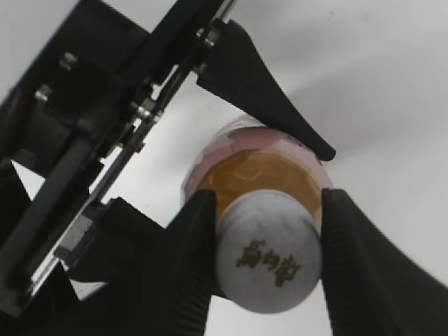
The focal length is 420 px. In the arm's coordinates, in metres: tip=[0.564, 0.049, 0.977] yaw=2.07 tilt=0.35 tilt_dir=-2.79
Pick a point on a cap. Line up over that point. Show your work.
Cap: at (270, 250)
Where the gripper would land: (270, 221)
Error right in the picture ≈ -0.001 m
Error up in the picture ≈ -0.004 m
Picture right, in the arm's axes = (cos(yaw), sin(yaw)) = (cos(2.07), sin(2.07)) = (-0.479, 0.878)
Picture up, in the arm's axes = (-sin(yaw), cos(yaw)) = (-0.878, -0.479)
Move = error right * picture right + error up * picture up = -0.001 * (-0.479, 0.878) + (-0.004) * (-0.878, -0.479) = (0.004, 0.001) m
New position = tip + move = (0.564, 0.049) + (0.004, 0.001) = (0.568, 0.050) m
Length of the move = sqrt(0.004^2 + 0.001^2) = 0.004 m
Already lined up (within 0.02 m)? 0.004 < 0.02, so yes
